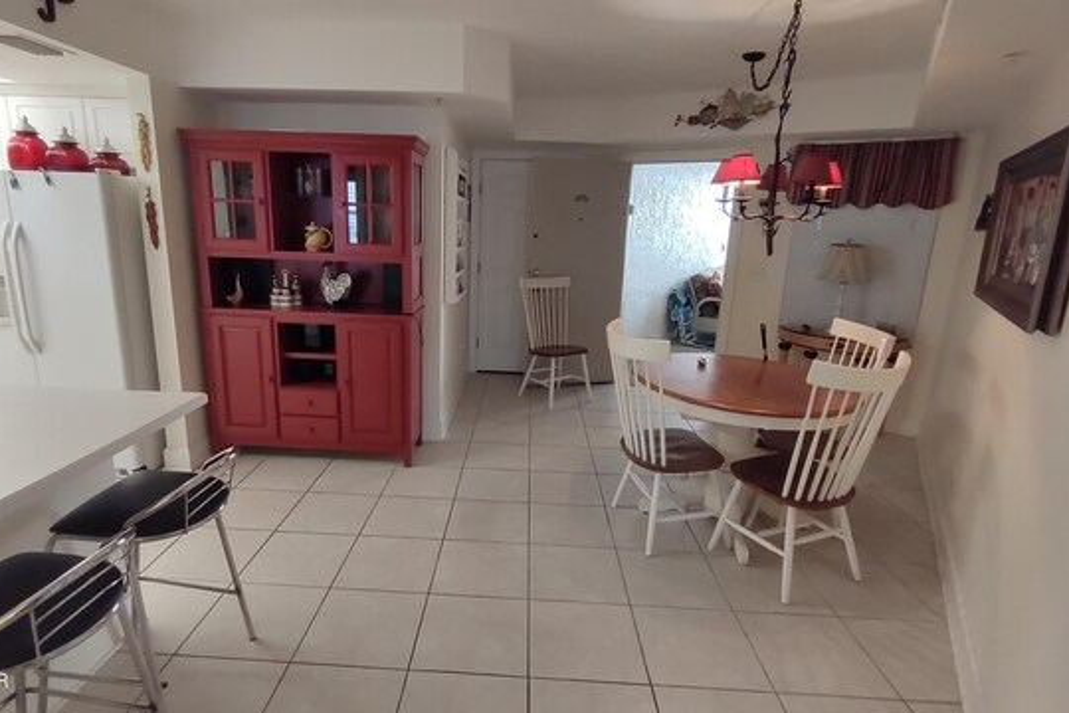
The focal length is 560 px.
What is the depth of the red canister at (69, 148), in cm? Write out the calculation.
Edges: (45, 165), (92, 165)
Real size ~ 22.8 cm
Apparent size = 92 - 45 = 47 px
Distance = focal length * real size / apparent size = 560 * 22.8 / 47 = 271.7 cm
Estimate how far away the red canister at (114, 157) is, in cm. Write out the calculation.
Edges: (103, 138), (133, 174)
Real size ~ 24.1 cm
Apparent size = sqrt((133 - 103)**2 + (174 - 138)**2) = 47 px
Distance = focal length * real size / apparent size = 560 * 24.1 / 47 = 287.1 cm
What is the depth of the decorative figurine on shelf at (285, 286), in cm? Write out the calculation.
Edges: (285, 268), (285, 308)
Real size ~ 23.1 cm
Apparent size = 308 - 268 = 40 px
Distance = focal length * real size / apparent size = 560 * 23.1 / 40 = 323.4 cm
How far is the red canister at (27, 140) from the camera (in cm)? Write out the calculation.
Edges: (24, 115), (24, 170)
Real size ~ 26.8 cm
Apparent size = 170 - 115 = 55 px
Distance = focal length * real size / apparent size = 560 * 26.8 / 55 = 272.9 cm
